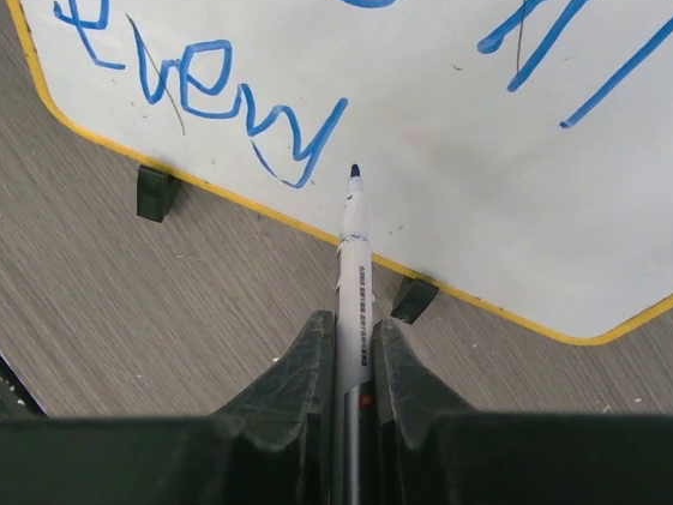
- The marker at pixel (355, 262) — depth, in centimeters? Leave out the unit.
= 14.3
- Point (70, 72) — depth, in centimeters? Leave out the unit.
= 23.1
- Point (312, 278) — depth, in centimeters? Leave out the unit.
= 28.9
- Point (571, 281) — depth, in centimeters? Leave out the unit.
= 22.4
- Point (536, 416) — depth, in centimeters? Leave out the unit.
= 3.4
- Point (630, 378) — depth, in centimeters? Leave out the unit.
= 28.9
